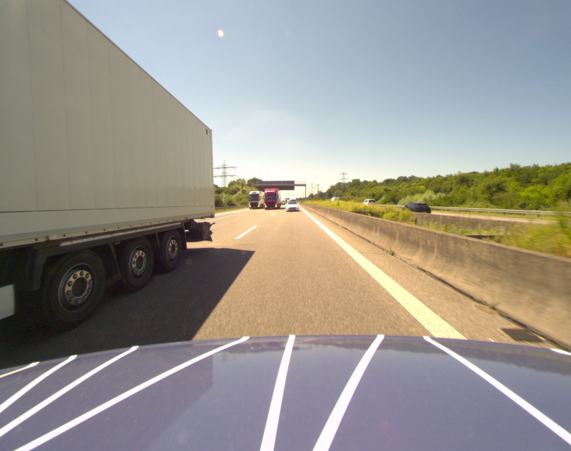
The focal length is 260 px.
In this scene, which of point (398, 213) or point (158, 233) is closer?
point (158, 233)

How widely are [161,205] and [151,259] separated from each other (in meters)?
1.15

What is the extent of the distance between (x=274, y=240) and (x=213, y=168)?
3.89m

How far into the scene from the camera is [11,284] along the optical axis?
2.87m

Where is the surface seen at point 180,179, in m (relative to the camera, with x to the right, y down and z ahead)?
(-2.55, -1.13, 6.38)

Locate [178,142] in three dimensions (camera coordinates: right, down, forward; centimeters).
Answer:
(-257, -201, 624)

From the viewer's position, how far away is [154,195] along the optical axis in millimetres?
5188

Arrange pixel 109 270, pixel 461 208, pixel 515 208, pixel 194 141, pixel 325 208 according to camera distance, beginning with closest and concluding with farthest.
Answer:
pixel 109 270, pixel 194 141, pixel 325 208, pixel 515 208, pixel 461 208

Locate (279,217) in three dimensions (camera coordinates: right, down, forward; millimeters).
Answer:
(-582, -857, 25657)

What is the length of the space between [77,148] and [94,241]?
49.1 inches

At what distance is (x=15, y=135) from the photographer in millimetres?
2604

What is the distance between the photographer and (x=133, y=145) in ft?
14.8

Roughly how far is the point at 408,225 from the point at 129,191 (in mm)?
12023

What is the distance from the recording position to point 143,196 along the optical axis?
4802 millimetres

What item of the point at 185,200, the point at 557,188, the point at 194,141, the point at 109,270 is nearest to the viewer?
the point at 109,270

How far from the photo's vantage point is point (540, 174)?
60.6 m

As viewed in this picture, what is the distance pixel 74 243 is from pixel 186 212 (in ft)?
11.2

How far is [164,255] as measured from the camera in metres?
5.74

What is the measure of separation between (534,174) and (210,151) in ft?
283

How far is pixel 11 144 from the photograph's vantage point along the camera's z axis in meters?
2.57

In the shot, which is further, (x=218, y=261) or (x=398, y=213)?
(x=398, y=213)

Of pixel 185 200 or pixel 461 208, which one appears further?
pixel 461 208

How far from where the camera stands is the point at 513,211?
30.1 m
